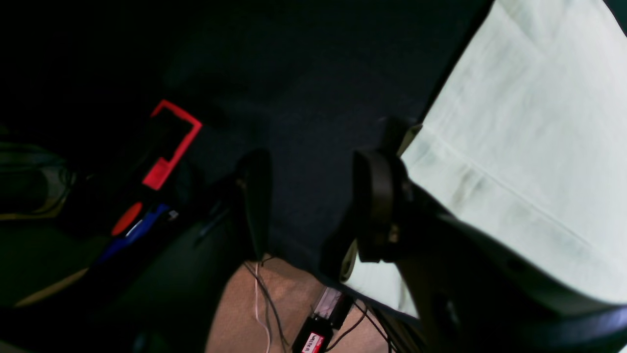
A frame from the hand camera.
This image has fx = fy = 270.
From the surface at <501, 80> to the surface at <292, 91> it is 18.0 centimetres.
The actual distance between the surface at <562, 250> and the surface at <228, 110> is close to 31.6 centimetres.
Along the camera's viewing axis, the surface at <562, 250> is 24.3 centimetres out.
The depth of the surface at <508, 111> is 22.8 centimetres.
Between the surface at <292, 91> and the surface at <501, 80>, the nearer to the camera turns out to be the surface at <292, 91>.
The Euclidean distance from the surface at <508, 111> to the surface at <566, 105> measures 6.5 centimetres.
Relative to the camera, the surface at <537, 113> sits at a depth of 23.4 centimetres.
